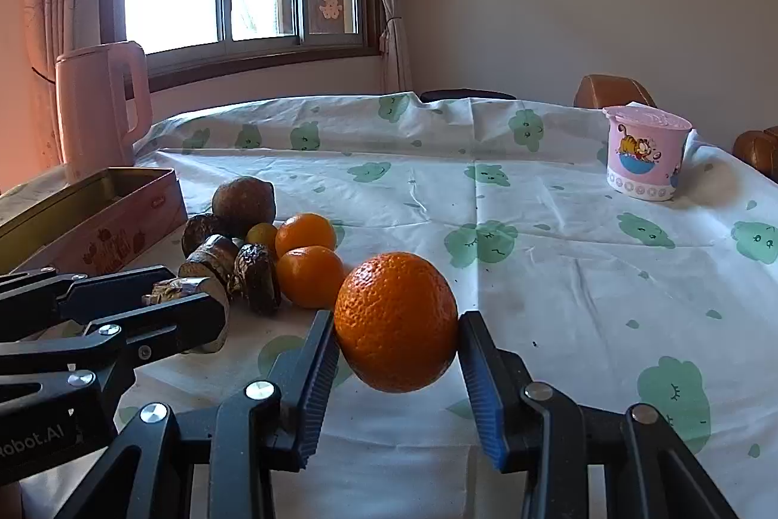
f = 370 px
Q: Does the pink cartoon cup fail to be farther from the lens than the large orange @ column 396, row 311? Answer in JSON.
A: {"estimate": "no"}
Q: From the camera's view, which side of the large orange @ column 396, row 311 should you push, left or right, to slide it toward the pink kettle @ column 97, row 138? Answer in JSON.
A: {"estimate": "right"}
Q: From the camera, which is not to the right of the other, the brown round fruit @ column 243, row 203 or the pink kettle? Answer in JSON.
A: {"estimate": "the pink kettle"}
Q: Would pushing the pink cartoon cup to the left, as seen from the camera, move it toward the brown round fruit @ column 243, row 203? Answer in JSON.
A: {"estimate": "yes"}
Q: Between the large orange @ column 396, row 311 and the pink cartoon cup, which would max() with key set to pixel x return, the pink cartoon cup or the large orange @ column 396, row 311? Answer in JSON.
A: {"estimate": "the pink cartoon cup"}
